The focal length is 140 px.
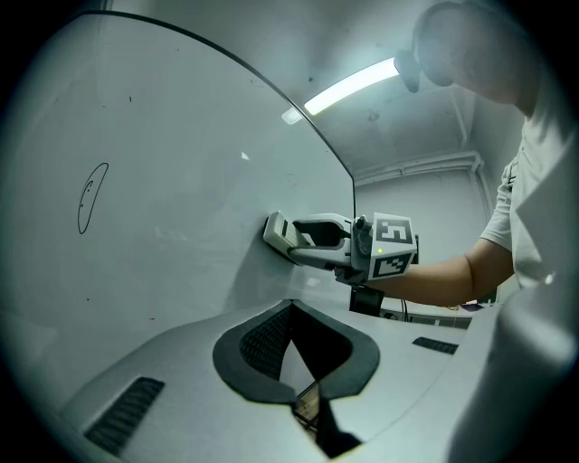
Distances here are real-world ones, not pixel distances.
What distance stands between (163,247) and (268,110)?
0.34 m

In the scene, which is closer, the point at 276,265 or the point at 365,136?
the point at 276,265

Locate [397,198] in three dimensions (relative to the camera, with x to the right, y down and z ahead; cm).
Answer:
(193.9, -60.7, 205.5)

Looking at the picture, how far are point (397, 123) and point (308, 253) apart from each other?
2610mm

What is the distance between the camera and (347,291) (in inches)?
20.81

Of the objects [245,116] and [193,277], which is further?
[245,116]

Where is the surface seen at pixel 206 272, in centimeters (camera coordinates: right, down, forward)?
(-10.8, 5.3, 15.8)

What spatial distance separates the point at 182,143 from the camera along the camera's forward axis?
13.6 centimetres

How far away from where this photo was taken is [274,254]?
0.810ft

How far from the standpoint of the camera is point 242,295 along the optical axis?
193 millimetres

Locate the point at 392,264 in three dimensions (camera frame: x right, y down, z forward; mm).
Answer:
(147, 47, 168)

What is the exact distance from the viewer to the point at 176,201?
13.6 cm

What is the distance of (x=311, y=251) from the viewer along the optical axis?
8.28 inches

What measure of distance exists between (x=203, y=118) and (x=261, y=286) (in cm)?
28.9

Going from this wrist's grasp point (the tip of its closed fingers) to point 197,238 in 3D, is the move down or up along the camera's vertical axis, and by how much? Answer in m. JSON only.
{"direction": "up", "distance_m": 0.045}

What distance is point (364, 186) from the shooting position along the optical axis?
8.332 feet

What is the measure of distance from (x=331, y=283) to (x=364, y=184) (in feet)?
9.09

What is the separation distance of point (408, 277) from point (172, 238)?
384 mm

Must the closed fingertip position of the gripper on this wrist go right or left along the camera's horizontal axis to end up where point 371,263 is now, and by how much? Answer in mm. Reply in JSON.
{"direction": "right", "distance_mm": 105}

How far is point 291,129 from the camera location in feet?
1.02

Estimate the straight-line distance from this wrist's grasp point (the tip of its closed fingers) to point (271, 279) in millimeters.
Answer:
138

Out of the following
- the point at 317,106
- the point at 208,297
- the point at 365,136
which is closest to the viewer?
the point at 208,297

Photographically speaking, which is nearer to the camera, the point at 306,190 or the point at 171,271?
the point at 171,271

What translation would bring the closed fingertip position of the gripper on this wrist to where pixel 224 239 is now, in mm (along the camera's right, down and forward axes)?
(-100, -43, 71)

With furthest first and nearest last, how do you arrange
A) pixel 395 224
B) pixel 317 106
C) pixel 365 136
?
pixel 365 136 > pixel 317 106 > pixel 395 224

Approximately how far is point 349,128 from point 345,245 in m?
2.45

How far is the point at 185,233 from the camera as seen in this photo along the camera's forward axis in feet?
0.47
